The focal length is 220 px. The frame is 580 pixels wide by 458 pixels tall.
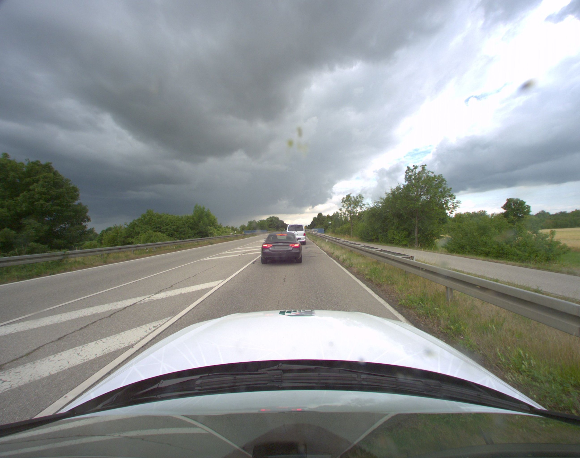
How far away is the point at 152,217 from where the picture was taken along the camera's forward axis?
88.6ft

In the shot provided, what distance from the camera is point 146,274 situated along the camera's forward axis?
7.69m

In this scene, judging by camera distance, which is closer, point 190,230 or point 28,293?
point 28,293

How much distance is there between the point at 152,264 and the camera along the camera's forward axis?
398 inches

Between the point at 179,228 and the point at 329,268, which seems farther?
the point at 179,228

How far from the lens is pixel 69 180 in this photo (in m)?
19.4

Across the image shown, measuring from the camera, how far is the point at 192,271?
8.11m

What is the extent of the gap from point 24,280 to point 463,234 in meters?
19.4

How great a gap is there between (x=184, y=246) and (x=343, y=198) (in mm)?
21666

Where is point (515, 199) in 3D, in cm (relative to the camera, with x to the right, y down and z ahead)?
(5925, -739, 5813)

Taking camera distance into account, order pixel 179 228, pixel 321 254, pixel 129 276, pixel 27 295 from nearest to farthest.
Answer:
pixel 27 295, pixel 129 276, pixel 321 254, pixel 179 228

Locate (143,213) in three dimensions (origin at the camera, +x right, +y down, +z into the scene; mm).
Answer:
(-19716, -1829, 28331)

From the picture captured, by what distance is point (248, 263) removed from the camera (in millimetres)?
9665

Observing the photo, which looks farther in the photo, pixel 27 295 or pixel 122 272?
pixel 122 272

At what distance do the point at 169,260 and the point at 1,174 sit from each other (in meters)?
16.3

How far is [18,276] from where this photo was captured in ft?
23.3

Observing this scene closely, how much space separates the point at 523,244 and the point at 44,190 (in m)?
29.7

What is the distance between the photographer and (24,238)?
15.7 metres

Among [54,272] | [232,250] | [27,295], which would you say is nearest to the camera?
[27,295]

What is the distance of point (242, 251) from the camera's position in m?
15.2

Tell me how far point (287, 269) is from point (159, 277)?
14.2 feet

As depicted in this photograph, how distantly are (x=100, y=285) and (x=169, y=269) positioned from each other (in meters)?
2.39

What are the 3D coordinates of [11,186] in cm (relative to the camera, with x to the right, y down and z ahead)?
(-2139, -309, 1646)
